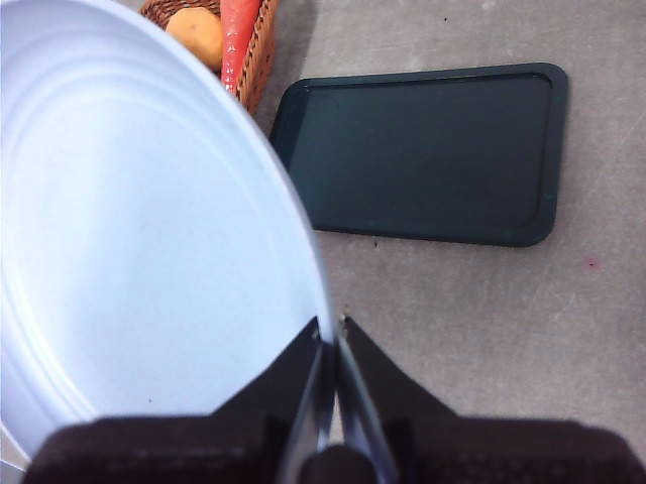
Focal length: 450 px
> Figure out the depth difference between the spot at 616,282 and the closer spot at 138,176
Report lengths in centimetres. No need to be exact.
15 centimeters
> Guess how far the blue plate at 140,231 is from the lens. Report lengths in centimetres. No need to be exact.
17 centimeters
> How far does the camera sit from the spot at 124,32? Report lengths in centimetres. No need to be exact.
14 centimeters
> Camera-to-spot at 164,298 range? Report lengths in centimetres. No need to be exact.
17 centimeters
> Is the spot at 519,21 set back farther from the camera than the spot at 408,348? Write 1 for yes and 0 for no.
1
